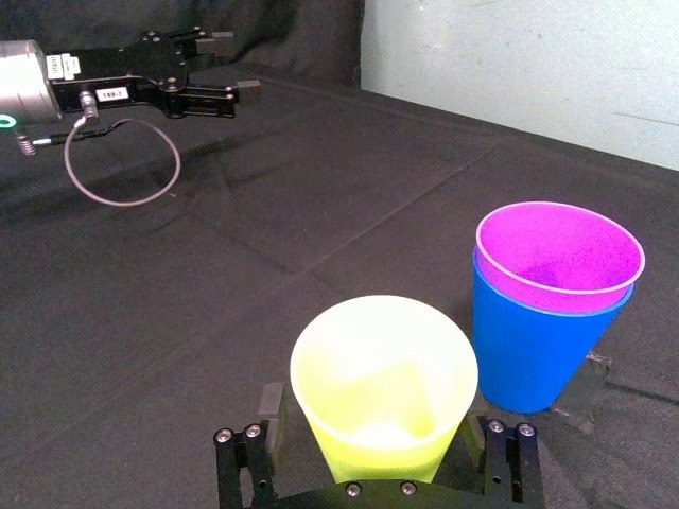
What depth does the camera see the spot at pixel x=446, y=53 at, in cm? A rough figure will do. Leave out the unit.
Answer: 81
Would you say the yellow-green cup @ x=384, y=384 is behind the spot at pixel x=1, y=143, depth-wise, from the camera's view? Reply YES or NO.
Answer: NO
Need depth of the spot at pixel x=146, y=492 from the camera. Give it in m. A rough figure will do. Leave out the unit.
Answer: 0.19
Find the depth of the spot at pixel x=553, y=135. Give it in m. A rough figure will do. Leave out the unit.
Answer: 0.73
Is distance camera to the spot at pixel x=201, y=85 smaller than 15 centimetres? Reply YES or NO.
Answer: NO
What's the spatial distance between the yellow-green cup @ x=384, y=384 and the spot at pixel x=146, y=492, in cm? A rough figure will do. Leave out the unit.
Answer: 12
